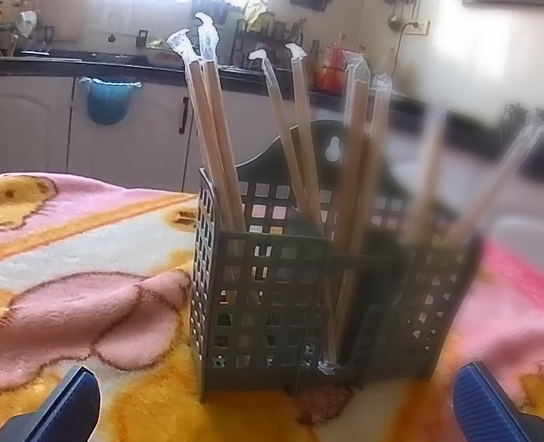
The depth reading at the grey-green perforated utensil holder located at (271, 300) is 233 millimetres.
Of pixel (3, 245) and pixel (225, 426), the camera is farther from pixel (3, 245).
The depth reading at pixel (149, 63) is 1620 millimetres.
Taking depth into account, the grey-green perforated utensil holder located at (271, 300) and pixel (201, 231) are 59 millimetres apart.
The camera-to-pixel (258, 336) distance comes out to 241 millimetres.
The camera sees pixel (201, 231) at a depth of 253 millimetres.
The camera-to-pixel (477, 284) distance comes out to 499 millimetres.
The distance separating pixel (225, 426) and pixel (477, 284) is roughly 399 millimetres.
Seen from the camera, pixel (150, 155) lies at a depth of 1407 millimetres.
